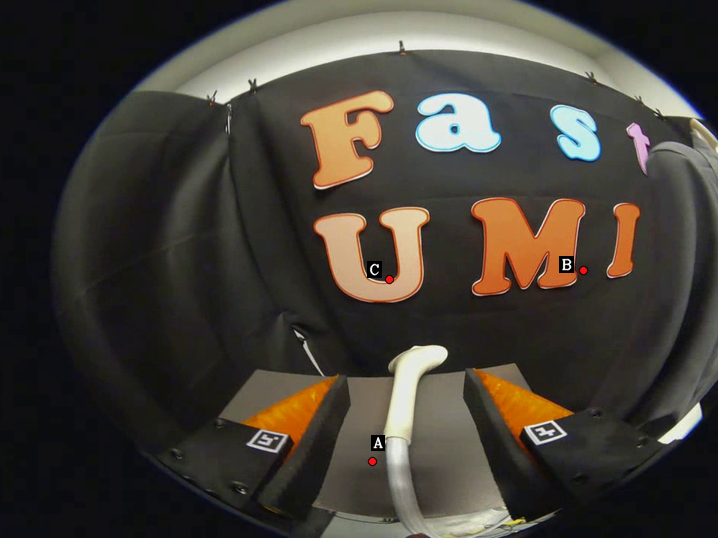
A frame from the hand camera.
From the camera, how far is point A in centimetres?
roughly 22.1cm

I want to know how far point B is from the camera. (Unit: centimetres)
roughly 53.9cm

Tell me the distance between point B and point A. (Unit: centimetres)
roughly 82.7cm

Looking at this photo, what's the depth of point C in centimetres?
roughly 78.1cm

